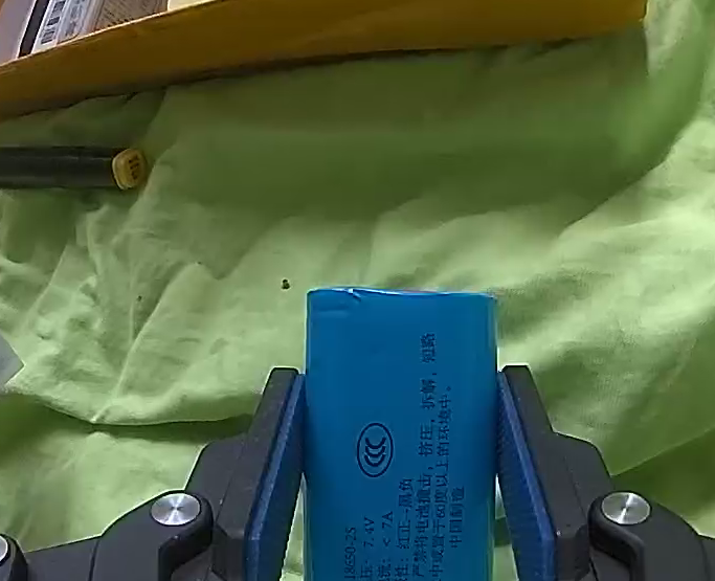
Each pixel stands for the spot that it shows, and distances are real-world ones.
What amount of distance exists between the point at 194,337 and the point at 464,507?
11.3 cm

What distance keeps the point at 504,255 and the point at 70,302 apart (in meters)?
0.154

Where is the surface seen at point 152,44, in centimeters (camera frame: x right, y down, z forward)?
(-6.8, -7.8, 19.1)

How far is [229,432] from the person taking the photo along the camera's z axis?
0.180 metres

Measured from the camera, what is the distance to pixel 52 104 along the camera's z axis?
0.797 ft

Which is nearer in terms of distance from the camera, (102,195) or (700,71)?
(700,71)

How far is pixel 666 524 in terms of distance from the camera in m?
0.072

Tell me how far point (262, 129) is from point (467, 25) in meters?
0.067

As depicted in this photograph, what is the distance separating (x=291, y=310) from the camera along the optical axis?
174 mm

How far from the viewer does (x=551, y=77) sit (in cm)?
16.3

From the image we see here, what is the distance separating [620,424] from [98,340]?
0.545ft

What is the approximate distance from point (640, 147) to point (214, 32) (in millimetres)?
128

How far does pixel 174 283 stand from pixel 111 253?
3.1cm

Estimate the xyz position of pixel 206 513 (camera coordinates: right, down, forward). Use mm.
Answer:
(-20, 29, 79)

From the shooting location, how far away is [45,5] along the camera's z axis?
262mm

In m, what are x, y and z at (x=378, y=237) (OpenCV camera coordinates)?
(0.006, -0.014, 0.173)

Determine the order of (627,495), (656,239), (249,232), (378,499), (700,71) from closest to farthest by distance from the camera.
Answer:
(627,495)
(378,499)
(656,239)
(700,71)
(249,232)

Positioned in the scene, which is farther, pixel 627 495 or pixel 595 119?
pixel 595 119

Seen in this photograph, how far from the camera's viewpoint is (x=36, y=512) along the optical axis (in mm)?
195

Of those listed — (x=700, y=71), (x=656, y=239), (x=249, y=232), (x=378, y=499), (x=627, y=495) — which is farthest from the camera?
(x=249, y=232)

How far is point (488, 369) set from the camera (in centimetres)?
10.8

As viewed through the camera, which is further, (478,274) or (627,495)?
(478,274)

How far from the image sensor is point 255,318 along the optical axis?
182 mm
